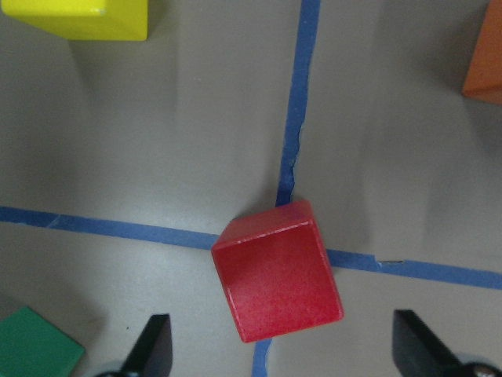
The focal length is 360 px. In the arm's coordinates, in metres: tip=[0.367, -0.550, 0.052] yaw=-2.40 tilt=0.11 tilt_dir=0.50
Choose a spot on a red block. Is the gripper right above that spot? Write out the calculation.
Red block: at (269, 254)
Where the gripper would land: (279, 314)
Offset right in the picture ≈ -0.005 m
Offset up in the picture ≈ 0.027 m
Picture right, in the arm's axes = (cos(yaw), sin(yaw)) = (cos(-2.40), sin(-2.40)) = (-0.737, -0.675)
Picture up, in the arm's axes = (-sin(yaw), cos(yaw)) = (0.675, -0.737)
Move = offset right × picture right + offset up × picture up = -0.005 × (-0.737, -0.675) + 0.027 × (0.675, -0.737) = (0.022, -0.017) m
New position = tip + move = (0.367, -0.550) + (0.022, -0.017) = (0.389, -0.567) m
Length of the move = √(0.022² + (-0.017)²) = 0.028 m
Lined up (within 0.02 m)? 0.028 ≥ 0.02, so no
